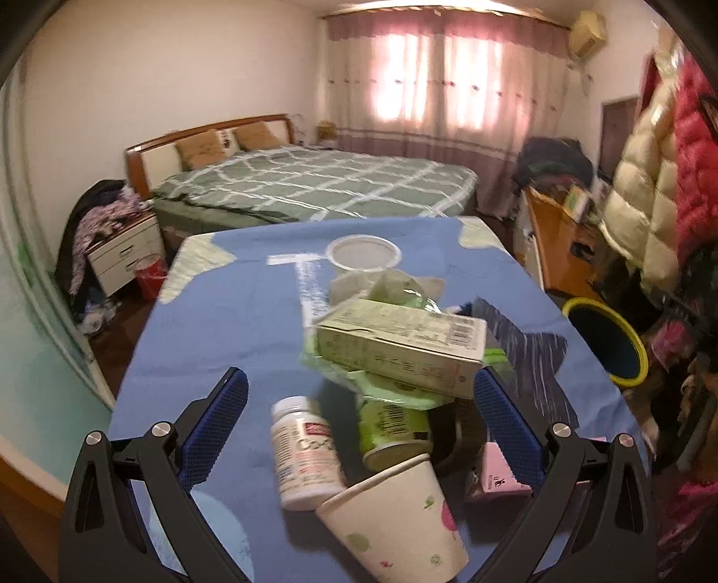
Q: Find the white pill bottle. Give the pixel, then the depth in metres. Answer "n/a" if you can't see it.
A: 305,453, 0.16 metres
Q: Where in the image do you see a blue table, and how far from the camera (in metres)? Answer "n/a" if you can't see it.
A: 225,314, 0.33 metres
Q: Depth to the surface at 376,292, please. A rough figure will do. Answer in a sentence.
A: The depth of the surface at 376,292 is 0.27 metres.
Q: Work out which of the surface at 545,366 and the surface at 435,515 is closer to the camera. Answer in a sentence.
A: Weighing the surface at 545,366 against the surface at 435,515 for camera distance, the nearer is the surface at 435,515.
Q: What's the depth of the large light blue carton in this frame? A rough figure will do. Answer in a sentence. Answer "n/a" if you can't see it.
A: n/a
